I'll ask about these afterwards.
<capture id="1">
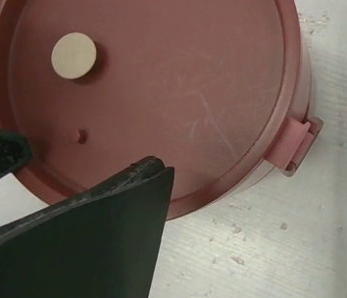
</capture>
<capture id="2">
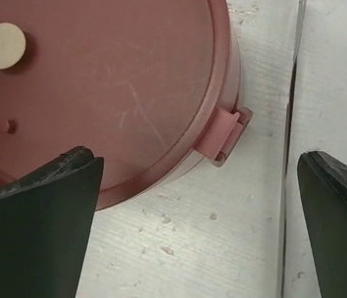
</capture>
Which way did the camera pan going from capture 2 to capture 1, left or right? left
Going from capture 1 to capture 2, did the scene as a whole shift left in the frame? yes
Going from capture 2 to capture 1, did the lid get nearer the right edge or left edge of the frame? right edge
